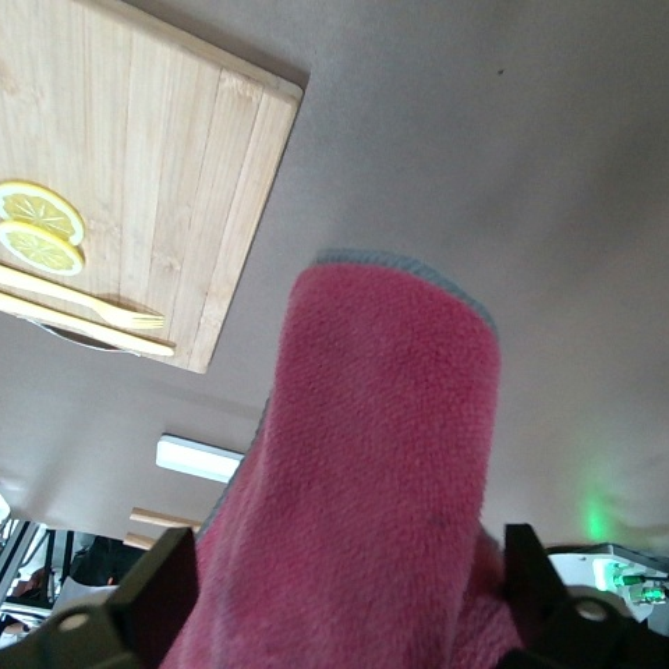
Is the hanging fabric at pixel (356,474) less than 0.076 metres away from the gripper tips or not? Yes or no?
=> yes
